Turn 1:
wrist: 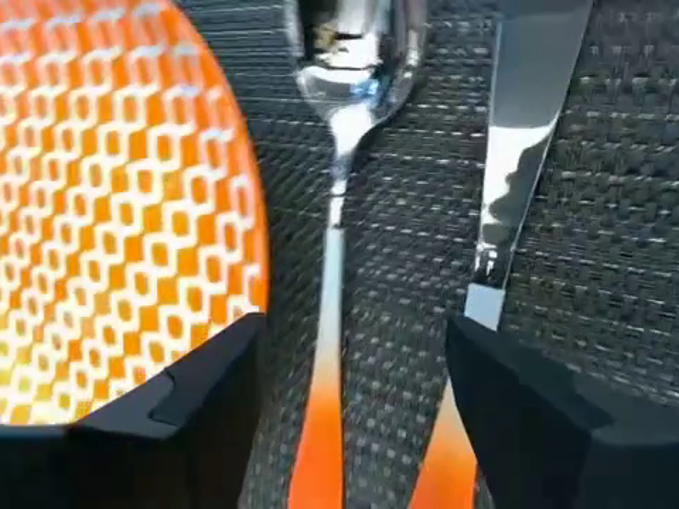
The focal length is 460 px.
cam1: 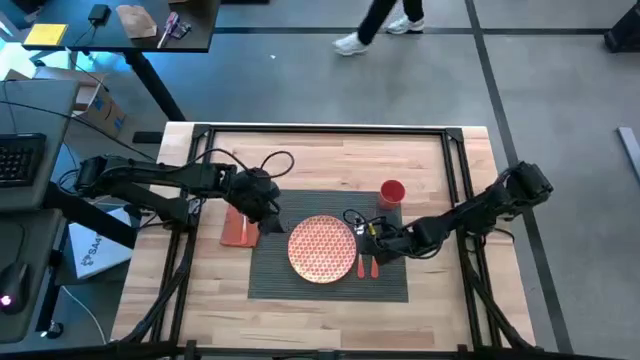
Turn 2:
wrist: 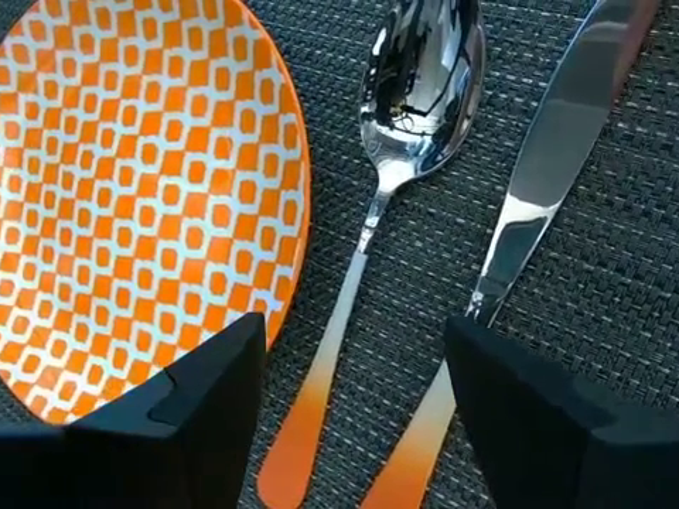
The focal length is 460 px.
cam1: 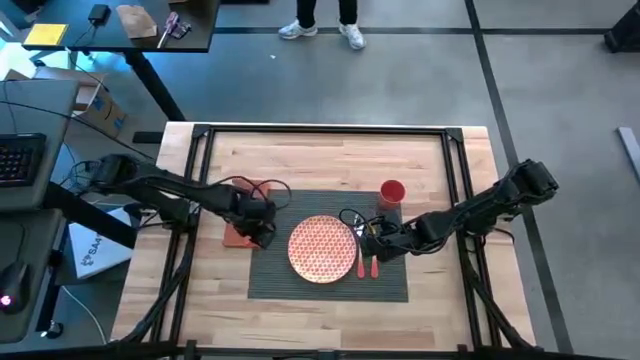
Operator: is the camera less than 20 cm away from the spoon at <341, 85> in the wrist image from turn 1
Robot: Yes
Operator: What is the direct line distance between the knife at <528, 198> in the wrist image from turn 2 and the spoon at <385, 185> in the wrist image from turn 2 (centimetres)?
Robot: 4.6 cm
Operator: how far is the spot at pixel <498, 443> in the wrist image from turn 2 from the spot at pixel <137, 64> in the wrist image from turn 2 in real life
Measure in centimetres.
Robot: 21.1 cm
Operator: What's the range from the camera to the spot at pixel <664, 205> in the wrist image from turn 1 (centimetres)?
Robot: 10.7 cm
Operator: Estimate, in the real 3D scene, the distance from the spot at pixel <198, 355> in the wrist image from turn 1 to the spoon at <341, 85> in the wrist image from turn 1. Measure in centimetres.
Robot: 8.2 cm
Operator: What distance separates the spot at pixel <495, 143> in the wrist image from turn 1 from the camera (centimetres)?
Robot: 11.9 cm
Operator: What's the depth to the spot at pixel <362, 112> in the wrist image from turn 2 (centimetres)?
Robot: 16.1 cm
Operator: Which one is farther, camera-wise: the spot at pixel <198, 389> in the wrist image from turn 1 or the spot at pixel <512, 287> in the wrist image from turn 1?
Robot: The spot at pixel <512, 287> in the wrist image from turn 1
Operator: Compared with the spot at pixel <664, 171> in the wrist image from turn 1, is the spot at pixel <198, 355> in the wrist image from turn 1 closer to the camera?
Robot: Yes
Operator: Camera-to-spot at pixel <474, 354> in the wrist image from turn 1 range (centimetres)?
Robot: 9.0 cm
